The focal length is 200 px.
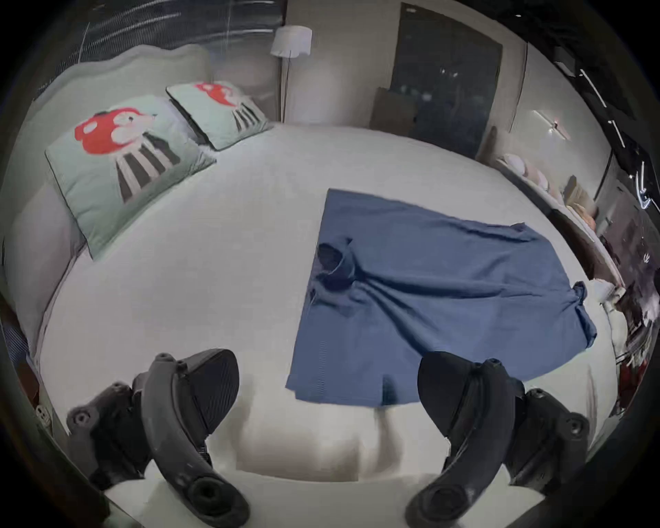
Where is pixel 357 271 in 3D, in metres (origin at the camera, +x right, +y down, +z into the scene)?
(0.031, 0.009, 0.224)

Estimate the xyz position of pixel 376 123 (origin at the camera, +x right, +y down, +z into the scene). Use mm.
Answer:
(406, -1239, 1406)

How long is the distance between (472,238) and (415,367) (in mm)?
265

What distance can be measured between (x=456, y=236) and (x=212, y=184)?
1.641 feet

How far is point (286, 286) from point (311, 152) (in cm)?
47.9

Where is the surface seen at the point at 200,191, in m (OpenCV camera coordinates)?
(-0.277, -0.154, 0.340)

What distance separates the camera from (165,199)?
1.044ft

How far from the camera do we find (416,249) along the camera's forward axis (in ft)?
0.847

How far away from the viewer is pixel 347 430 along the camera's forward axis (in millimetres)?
117

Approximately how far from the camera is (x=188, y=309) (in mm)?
173

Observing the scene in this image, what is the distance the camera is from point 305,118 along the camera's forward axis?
2.042 meters

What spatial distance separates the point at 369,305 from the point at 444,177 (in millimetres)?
537

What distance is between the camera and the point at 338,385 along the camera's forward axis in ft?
0.468

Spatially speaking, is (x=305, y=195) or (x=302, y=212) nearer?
(x=302, y=212)

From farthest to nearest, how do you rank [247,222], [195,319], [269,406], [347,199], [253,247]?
1. [347,199]
2. [247,222]
3. [253,247]
4. [195,319]
5. [269,406]

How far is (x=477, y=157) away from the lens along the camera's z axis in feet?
6.787

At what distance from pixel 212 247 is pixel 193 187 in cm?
24.3

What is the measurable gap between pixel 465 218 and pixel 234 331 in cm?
44.7

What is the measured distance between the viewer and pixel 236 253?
0.762 feet

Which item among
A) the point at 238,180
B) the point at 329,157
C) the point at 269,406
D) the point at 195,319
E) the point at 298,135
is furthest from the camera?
the point at 298,135

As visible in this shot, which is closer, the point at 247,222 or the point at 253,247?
the point at 253,247

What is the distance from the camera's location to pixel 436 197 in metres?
0.389

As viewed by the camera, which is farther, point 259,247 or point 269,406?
point 259,247
